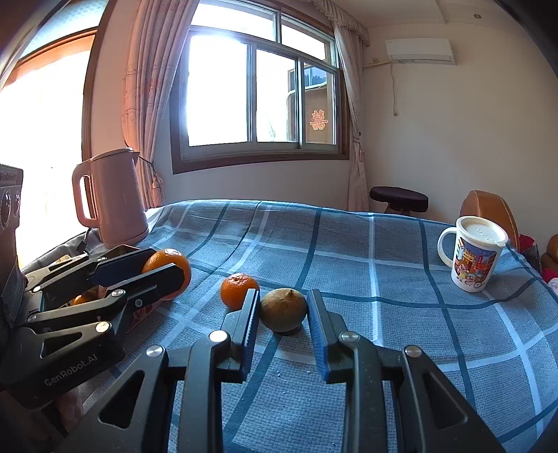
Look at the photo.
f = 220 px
The spot at pixel (346, 87) is at a depth of 5.9 ft.
In camera coordinates, the spot at pixel (397, 195) has a depth of 5.7 ft.
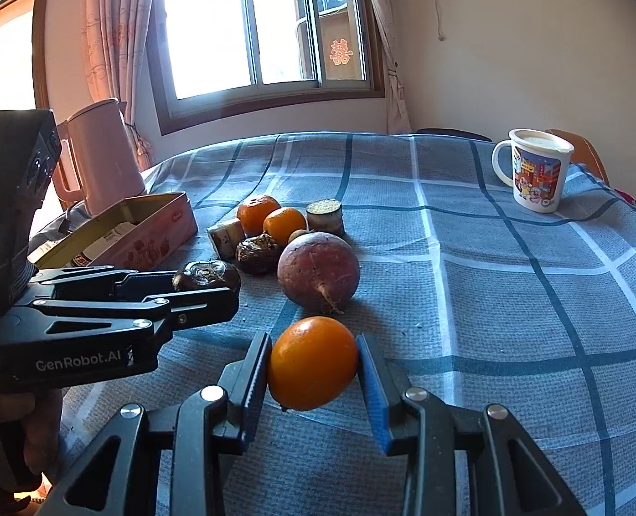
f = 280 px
The spot at pixel (515, 196) is at a depth of 1.1 ft.
In camera coordinates, the spot at pixel (427, 367) has a depth of 0.4 ft.
